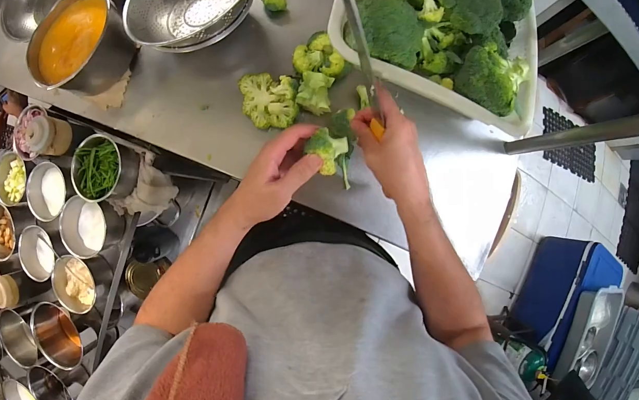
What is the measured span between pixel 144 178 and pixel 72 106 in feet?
0.728

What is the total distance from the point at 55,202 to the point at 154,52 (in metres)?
0.362

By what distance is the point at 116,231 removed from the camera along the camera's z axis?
52.5 centimetres

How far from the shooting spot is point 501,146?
538 mm

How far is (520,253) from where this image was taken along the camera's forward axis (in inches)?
55.54

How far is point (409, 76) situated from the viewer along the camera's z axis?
0.396 meters

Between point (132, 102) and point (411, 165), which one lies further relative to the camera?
point (132, 102)

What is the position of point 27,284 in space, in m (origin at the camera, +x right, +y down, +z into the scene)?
(-0.609, 0.186, 0.441)

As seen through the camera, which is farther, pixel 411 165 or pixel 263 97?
pixel 263 97

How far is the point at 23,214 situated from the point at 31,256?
0.384ft

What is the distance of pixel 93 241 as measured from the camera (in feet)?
1.686

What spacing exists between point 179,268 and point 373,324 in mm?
238

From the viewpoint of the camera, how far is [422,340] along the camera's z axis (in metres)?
0.256

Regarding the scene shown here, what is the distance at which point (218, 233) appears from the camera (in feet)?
1.144

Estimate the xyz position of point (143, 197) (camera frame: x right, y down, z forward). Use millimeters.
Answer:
(-321, -5, 521)

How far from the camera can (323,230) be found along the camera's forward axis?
50.6 cm

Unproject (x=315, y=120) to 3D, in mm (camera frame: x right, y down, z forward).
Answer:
(-4, -129, 506)

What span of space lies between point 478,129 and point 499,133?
5.7 cm

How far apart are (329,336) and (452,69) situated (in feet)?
1.386

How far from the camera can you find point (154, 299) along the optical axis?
34.6 cm
